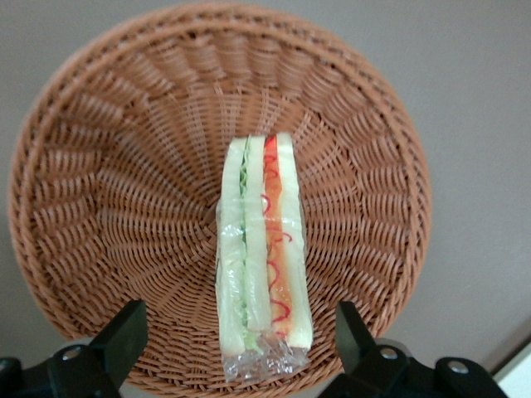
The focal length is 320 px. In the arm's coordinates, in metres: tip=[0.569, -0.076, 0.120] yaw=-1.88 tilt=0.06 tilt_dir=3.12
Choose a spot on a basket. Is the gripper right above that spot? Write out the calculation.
Basket: pixel (109, 200)
Going straight down, the gripper lands at: (245, 293)
Offset right in the image ≈ -0.113 m
Offset up in the image ≈ 0.033 m
Image right, in the arm's axes = (cos(yaw), sin(yaw)) = (cos(-1.88), sin(-1.88)) = (-0.304, -0.953)
Image up, in the arm's axes = (-sin(yaw), cos(yaw)) = (0.953, -0.304)
Move = offset right × image right + offset up × image up = -0.113 × (-0.304, -0.953) + 0.033 × (0.953, -0.304) = (0.066, 0.098) m
Target = tip + move = (0.569, -0.076) + (0.066, 0.098) = (0.635, 0.022) m
Length of the move = √(0.066² + 0.098²) = 0.118 m
Lined up (within 0.02 m)? 0.118 ≥ 0.02, so no
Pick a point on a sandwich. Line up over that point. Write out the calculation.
Sandwich: pixel (261, 261)
Going straight down, the gripper lands at: (245, 293)
Offset right in the image ≈ 0.010 m
Offset up in the image ≈ 0.015 m
Image right, in the arm's axes = (cos(yaw), sin(yaw)) = (cos(-1.88), sin(-1.88)) = (-0.304, -0.953)
Image up, in the arm's axes = (-sin(yaw), cos(yaw)) = (0.953, -0.304)
Move = offset right × image right + offset up × image up = 0.010 × (-0.304, -0.953) + 0.015 × (0.953, -0.304) = (0.011, -0.014) m
Target = tip + move = (0.569, -0.076) + (0.011, -0.014) = (0.580, -0.090) m
Length of the move = √(0.011² + (-0.014)²) = 0.018 m
Lined up before the move (within 0.02 m)? 0.018 < 0.02, so yes
